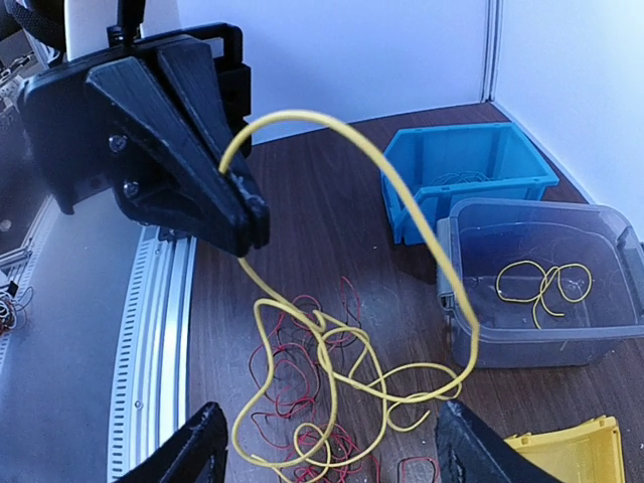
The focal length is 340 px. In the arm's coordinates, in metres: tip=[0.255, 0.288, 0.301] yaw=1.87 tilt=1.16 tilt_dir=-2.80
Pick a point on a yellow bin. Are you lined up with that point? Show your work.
Yellow bin: pixel (582, 453)
Where the gripper would land, going straight down: (363, 473)
Offset right in the picture ≈ 0.254 m
Offset up in the picture ≈ -0.029 m, after correcting for the viewing angle (in raw pixels, the point is above the landing spot)
Picture right, in the arm's axes = (cos(yaw), sin(yaw)) = (cos(1.87), sin(1.87)) = (-0.295, 0.956)
Picture up, in the arm's axes = (-sin(yaw), cos(yaw)) = (-0.956, -0.295)
Move = offset right × picture right + offset up × picture up = 0.254 × (-0.295, 0.956) + (-0.029) × (-0.956, -0.295) = (-0.047, 0.251) m
New position = tip + move = (0.255, 0.288) + (-0.047, 0.251) = (0.208, 0.539) m
Distance to move = √((-0.047)² + 0.251²) = 0.255 m
Lined up (within 0.02 m)? 0.255 ≥ 0.02, so no
